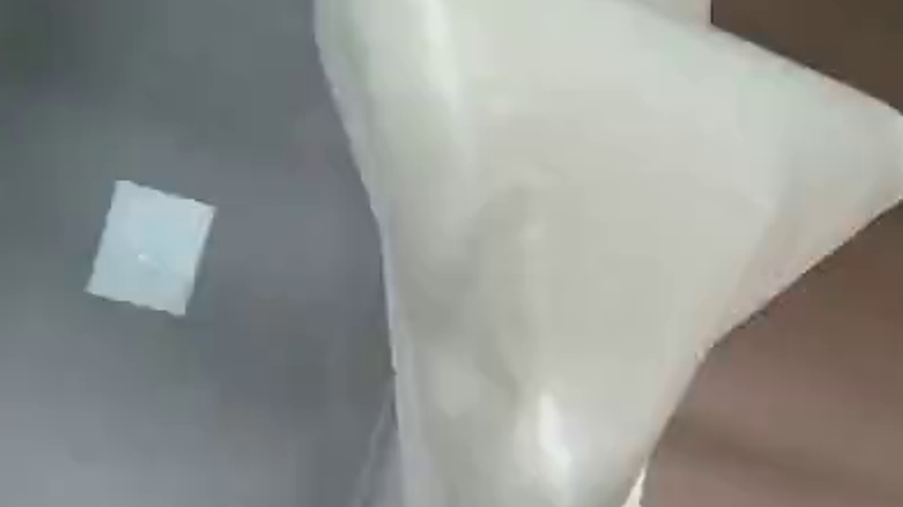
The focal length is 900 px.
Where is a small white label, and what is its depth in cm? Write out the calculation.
Position in the image: (151, 246)
Endpoints: (134, 305), (166, 193)
Size in pixels = sqrt((166 - 134)**2 + (305 - 193)**2) = 116 px
Real size ~ 4.5 cm
Depth = focal length * real size / size in pixels = 900 * 4.5 / 116 = 34.9 cm
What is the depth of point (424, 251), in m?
0.135
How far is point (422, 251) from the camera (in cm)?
13.5
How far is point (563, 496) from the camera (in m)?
0.128
